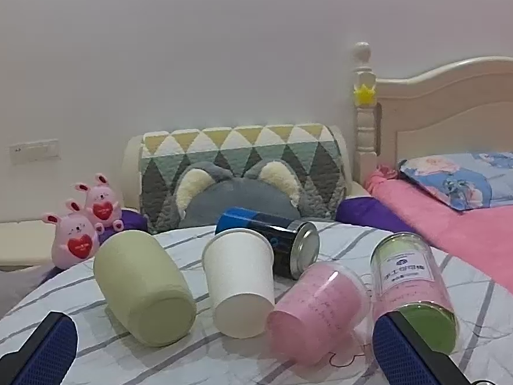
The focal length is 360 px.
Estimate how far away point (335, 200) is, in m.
1.093
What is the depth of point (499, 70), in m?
1.107
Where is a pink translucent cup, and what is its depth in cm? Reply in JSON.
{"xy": [317, 314], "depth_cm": 24.7}
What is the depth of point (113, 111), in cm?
125.8
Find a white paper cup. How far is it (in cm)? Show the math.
Pixel: (239, 285)
Edges: (206, 284), (274, 282)
Apparent size = sqrt((274 - 206)**2 + (284 - 282)**2) = 68 px
True size ~ 5.9 cm
Distance = focal length * true size / apparent size = 360 * 5.9 / 68 = 31.2 cm
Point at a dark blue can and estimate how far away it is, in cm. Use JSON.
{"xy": [275, 239], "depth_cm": 37.6}
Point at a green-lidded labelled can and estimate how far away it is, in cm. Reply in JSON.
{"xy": [413, 288], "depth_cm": 23.1}
